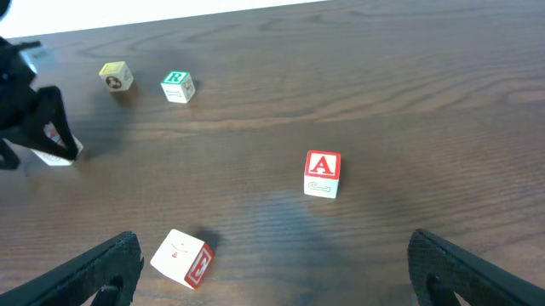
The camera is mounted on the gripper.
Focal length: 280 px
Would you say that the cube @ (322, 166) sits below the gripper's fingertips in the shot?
no
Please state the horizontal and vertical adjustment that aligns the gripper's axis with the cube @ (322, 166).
4.5 cm to the right, 4.1 cm down
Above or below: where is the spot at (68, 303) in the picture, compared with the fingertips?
below
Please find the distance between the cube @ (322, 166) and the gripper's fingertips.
15.6 cm
